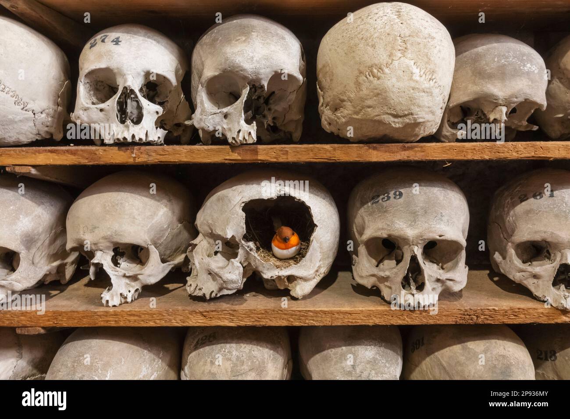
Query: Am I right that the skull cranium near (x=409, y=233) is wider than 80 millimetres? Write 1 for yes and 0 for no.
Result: 1
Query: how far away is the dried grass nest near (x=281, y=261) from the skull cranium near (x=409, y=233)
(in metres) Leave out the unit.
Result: 0.153
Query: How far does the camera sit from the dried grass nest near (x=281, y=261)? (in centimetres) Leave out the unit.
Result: 53.2
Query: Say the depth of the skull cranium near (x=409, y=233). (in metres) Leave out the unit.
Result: 0.488
